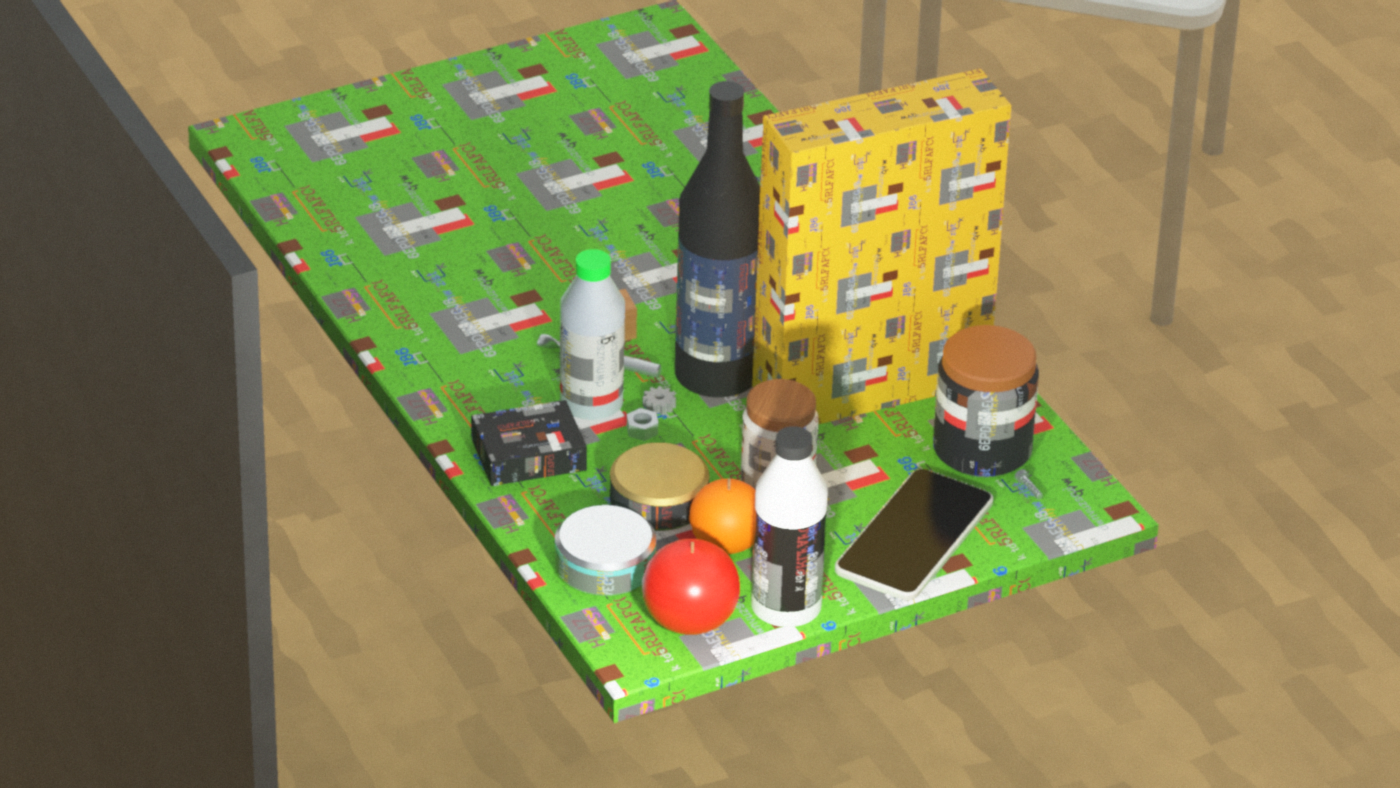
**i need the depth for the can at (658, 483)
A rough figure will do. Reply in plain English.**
Looking through the camera, the can at (658, 483) is about 13 feet away.

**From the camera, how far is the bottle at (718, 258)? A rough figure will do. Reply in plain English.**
The bottle at (718, 258) appears at a camera distance of 13 feet.

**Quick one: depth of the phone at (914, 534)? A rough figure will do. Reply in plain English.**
From the viewpoint of this photo, the phone at (914, 534) is 13 feet away.

